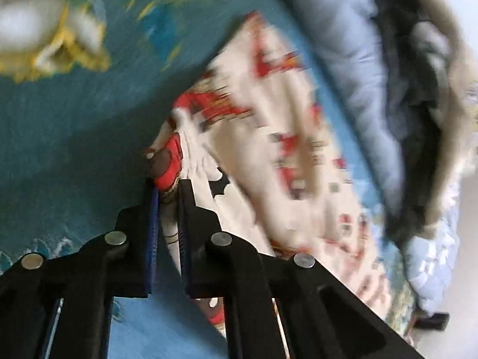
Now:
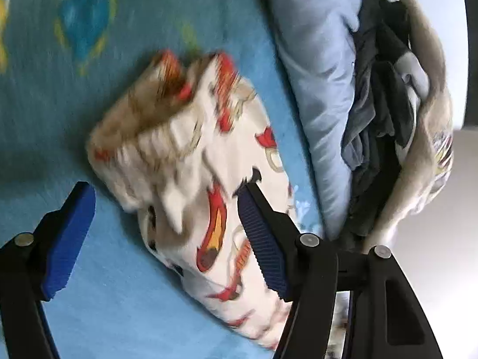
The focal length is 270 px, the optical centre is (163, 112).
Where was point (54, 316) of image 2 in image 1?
hidden
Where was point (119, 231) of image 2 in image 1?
hidden
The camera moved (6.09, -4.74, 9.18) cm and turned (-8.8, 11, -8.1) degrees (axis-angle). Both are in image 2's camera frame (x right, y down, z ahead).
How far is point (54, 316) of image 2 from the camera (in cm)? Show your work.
In image 1: hidden, so can't triangulate
Depth by eye ≈ 13.2 cm
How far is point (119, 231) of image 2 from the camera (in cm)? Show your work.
In image 1: hidden, so can't triangulate
Depth by eye ≈ 16.5 cm
